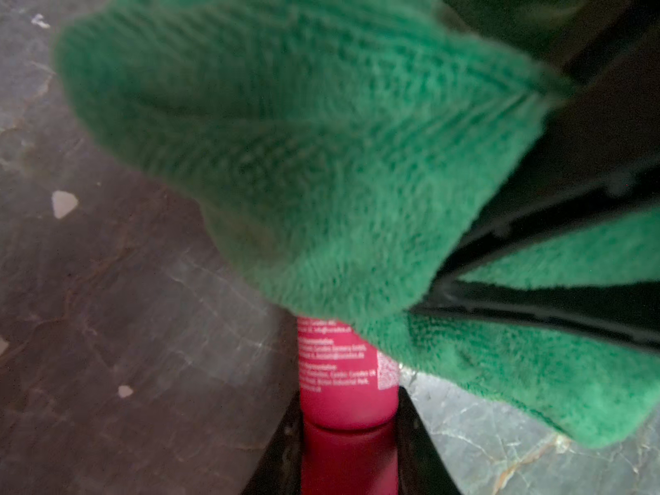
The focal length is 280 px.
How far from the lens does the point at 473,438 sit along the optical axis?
100 millimetres

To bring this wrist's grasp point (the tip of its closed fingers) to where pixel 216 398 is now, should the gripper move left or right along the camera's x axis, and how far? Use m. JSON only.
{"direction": "left", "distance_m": 0.046}

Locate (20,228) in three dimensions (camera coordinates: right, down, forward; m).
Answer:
(-0.104, -0.006, 0.102)

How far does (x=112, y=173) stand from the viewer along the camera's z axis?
102 mm

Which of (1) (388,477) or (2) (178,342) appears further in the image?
(2) (178,342)

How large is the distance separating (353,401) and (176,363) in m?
0.066

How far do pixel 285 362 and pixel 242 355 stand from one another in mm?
15

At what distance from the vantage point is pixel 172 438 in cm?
10.0

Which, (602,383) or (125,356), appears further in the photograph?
(125,356)

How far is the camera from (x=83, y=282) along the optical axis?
10.1 centimetres

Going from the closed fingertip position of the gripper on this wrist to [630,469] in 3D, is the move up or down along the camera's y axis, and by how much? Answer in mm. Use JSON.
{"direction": "down", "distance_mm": 31}

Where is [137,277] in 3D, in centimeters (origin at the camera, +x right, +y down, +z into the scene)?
(-6.6, 1.0, 10.1)

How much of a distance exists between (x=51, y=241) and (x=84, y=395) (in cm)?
5.0

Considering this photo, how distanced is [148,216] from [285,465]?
3.40 inches

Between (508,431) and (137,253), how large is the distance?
148 mm

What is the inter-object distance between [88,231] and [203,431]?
0.076m

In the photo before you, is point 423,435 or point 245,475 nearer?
point 423,435

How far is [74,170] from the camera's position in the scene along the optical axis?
102 millimetres

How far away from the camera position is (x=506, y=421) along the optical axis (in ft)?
0.327

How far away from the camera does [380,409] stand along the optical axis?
0.073 metres

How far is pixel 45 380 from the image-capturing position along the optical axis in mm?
100

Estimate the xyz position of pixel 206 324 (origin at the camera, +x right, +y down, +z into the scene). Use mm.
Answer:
(-43, 25, 101)

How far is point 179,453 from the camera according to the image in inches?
3.92

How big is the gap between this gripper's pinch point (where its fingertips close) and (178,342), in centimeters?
6.2

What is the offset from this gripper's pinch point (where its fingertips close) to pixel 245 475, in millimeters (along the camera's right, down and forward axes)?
(-36, 25, 4)
